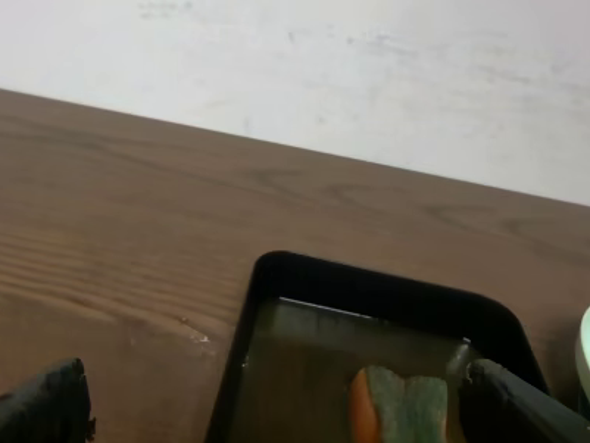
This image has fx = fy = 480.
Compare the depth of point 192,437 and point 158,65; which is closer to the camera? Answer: point 192,437
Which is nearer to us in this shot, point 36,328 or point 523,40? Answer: point 36,328
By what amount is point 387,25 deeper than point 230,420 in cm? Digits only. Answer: 25.7
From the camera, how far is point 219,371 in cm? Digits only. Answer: 29.6
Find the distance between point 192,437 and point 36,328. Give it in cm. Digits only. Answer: 12.4
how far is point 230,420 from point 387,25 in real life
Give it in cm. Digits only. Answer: 43.8
